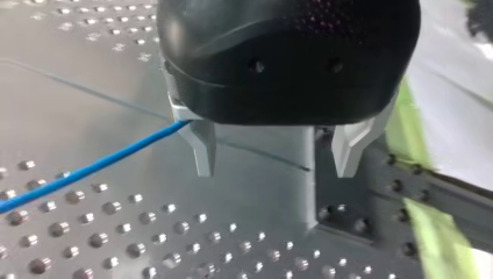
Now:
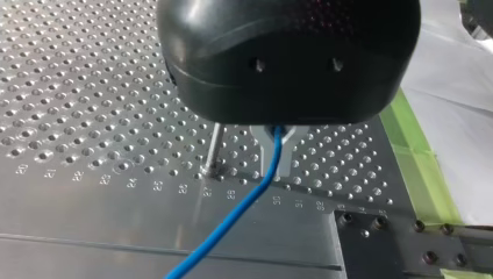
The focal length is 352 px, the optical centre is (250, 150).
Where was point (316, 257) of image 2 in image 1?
[289, 156]
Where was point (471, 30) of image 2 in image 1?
[472, 34]
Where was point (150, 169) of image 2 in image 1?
[141, 42]
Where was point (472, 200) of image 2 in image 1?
[445, 155]
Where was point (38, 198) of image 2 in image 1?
[24, 32]
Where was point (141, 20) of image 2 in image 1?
out of view
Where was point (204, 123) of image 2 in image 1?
hidden
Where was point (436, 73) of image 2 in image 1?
[433, 53]
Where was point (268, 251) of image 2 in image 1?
[243, 138]
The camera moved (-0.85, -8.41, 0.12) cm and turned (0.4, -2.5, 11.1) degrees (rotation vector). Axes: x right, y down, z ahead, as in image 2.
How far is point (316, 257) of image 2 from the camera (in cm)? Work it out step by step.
Same point in image 1: (289, 156)
Lens distortion: small
With the camera's turn undone = (289, 156) rotated by (-0.4, 2.5, -11.1) degrees = (305, 149)
Disparity in y = 149 - 257 = -108 px
Pixels from centre = 149 - 150 = -1 px
Depth = (focal length * move down - pixels from centre * move ahead) / disparity = (352 * (-8.41) - (-1) * 0.12) / (-108) = (-2960.32 - (-0.12)) / (-108) = -2960.2 / (-108) = 27.4 cm
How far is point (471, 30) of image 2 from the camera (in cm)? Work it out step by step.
Same point in image 1: (472, 34)
Lens distortion: small
With the camera's turn undone = (472, 34) rotated by (-0.4, 2.5, -11.1) degrees = (466, -9)
Disparity in y = -9 - 30 = -39 px
Pixels from centre = -9 - 150 = -159 px
Depth = (focal length * move down - pixels from centre * move ahead) / disparity = (352 * (-8.41) - (-159) * 0.12) / (-39) = (-2960.32 - (-19.08)) / (-39) = -2941.24 / (-39) = 75.4 cm
